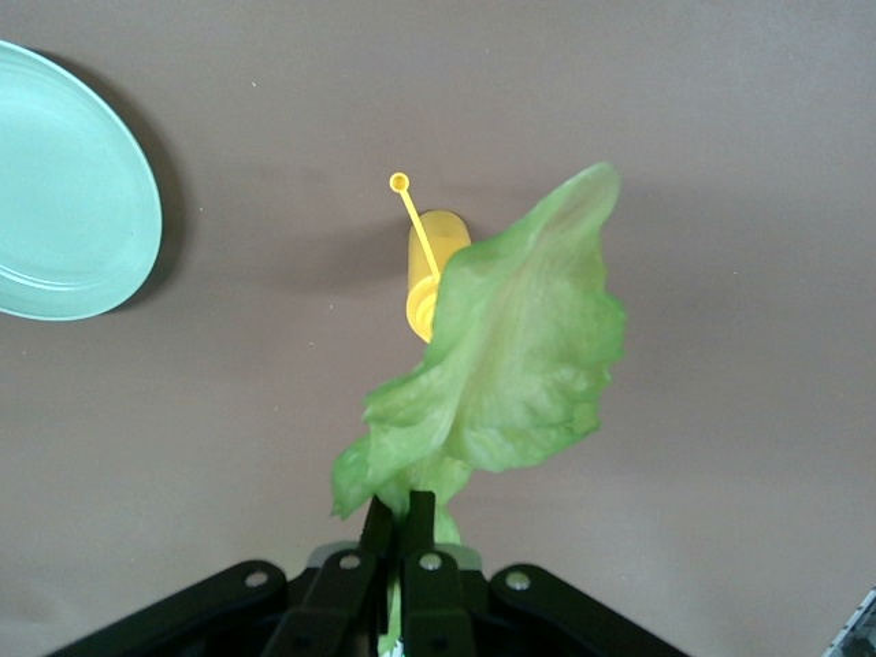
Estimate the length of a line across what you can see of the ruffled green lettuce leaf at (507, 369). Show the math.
Physical size: about 9.5 cm
Opposite edges: (434, 492), (619, 181)
Apparent size = sqrt((619 - 434)^2 + (492 - 181)^2) = 362 px
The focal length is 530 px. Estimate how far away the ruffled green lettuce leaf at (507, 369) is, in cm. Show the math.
Distance = focal length * physical size / apparent size = 530 * 9.5 / 362 = 13.9 cm
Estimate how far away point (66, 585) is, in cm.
59.0
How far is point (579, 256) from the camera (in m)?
0.13
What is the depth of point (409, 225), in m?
0.42
